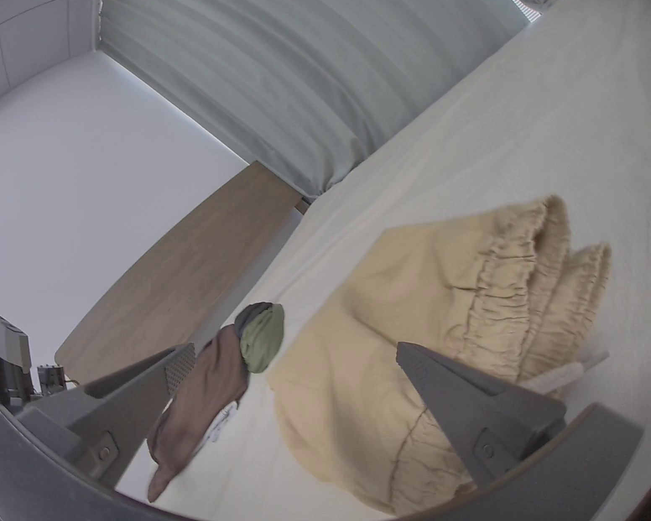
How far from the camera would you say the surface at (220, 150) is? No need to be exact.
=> 120cm
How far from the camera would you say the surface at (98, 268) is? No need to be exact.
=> 64cm
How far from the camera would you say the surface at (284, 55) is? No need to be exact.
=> 74cm
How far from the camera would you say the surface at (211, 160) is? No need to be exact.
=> 114cm
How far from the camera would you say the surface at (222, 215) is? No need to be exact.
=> 102cm
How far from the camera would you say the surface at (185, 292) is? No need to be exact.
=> 82cm
